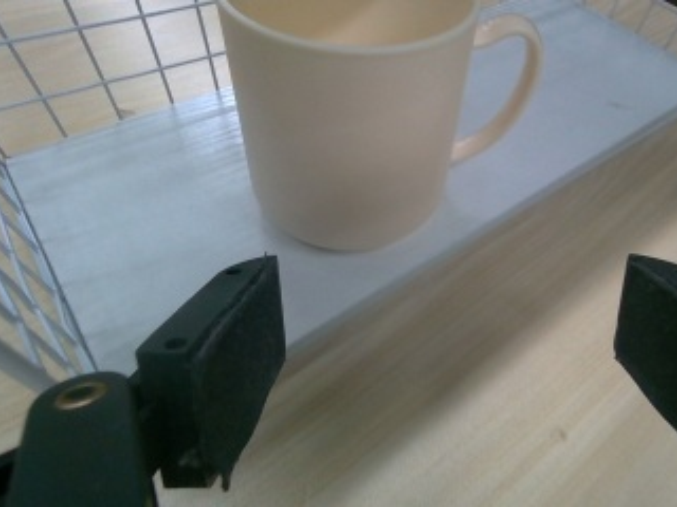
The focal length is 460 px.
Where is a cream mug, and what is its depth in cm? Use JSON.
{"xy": [350, 68], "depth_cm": 12.3}
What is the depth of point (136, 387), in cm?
6.6
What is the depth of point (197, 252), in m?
0.184
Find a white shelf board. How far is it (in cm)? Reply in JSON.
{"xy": [138, 195], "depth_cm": 19.9}
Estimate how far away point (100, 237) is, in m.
0.184
